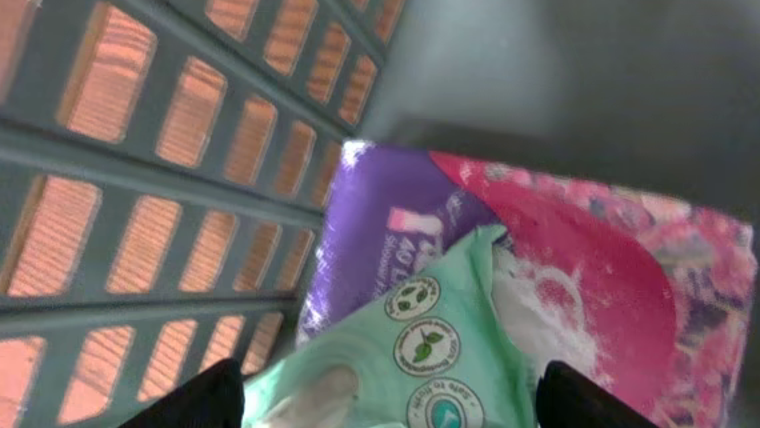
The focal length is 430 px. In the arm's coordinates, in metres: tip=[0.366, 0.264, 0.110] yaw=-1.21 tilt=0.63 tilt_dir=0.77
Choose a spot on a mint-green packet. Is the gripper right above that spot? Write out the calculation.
Mint-green packet: pixel (400, 392)
Where the gripper would land: (382, 384)
Error right in the image ≈ 0.005 m
Error up in the image ≈ -0.001 m
Image right, in the arm's axes = (cos(yaw), sin(yaw)) = (cos(-1.21), sin(-1.21)) = (0.353, -0.936)
Image up, in the arm's axes = (-sin(yaw), cos(yaw)) = (0.936, 0.353)
Move = error right × image right + error up × image up = 0.005 × (0.353, -0.936) + (-0.001) × (0.936, 0.353) = (0.001, -0.005) m
New position = tip + move = (0.366, 0.264) + (0.001, -0.005) = (0.367, 0.259) m
Length of the move = √(0.001² + (-0.005)²) = 0.005 m
Lined up (within 0.02 m)? 0.005 < 0.02, so yes
